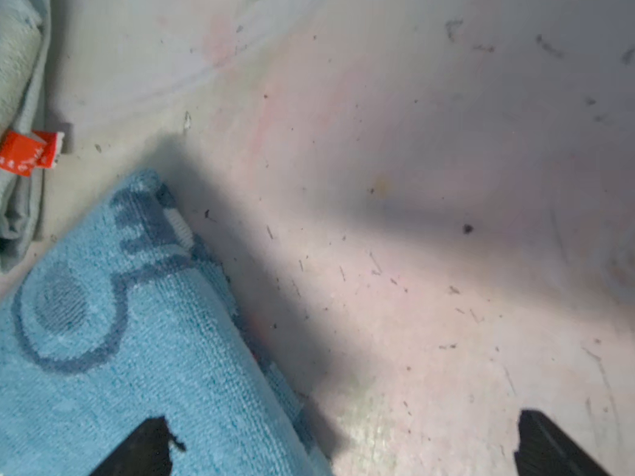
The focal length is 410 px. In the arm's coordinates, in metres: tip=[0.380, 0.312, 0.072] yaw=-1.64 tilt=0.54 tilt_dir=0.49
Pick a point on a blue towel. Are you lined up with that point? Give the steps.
Blue towel: pixel (114, 343)
Spot straight below the gripper: (383, 345)
Gap right in the image ≈ -0.094 m
Gap up in the image ≈ -0.001 m
Image right, in the arm's axes = (cos(yaw), sin(yaw)) = (cos(-1.64), sin(-1.64)) = (-0.069, -0.998)
Image up, in the arm's axes = (-sin(yaw), cos(yaw)) = (0.998, -0.069)
Move = gap right × image right + gap up × image up = -0.094 × (-0.069, -0.998) + (-0.001) × (0.998, -0.069) = (0.005, 0.094) m
Goal = tip + move = (0.380, 0.312) + (0.005, 0.094) = (0.385, 0.406) m
Distance to move = √(0.005² + 0.094²) = 0.094 m
Lined up (within 0.02 m)? 0.094 ≥ 0.02, so no
